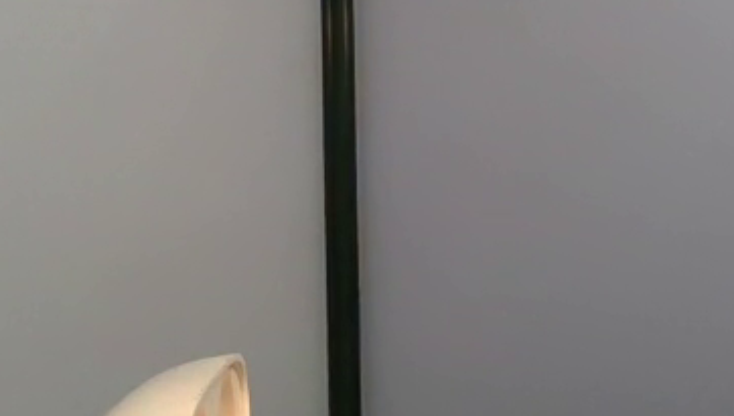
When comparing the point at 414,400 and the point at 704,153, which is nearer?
the point at 704,153

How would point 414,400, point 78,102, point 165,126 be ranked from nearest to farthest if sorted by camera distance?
point 78,102 < point 165,126 < point 414,400

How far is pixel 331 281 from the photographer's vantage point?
3.398ft

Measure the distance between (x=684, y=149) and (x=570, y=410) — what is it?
0.895 feet

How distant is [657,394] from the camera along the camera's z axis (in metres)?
0.81

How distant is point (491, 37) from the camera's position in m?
0.91

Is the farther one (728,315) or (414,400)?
(414,400)

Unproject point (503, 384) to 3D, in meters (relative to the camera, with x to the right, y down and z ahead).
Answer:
(0.139, 0.179, 0.910)

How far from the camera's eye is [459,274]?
945mm

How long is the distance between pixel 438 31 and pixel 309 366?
0.40 meters

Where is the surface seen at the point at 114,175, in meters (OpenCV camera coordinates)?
(-0.230, -0.030, 0.797)

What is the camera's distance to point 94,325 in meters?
0.78

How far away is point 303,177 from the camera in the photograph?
99.9 cm

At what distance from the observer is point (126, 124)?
2.646 feet

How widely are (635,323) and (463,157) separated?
24.5cm

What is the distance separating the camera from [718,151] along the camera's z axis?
77.5 cm

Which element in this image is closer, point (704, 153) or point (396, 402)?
point (704, 153)

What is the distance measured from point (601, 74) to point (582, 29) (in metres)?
0.05

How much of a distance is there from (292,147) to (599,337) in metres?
0.38

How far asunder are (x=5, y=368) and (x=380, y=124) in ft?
1.58

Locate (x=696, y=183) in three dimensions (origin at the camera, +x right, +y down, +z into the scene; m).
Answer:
(0.292, -0.022, 0.788)

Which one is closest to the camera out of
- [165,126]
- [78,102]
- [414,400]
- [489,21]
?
[78,102]

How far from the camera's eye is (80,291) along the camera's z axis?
0.77 meters
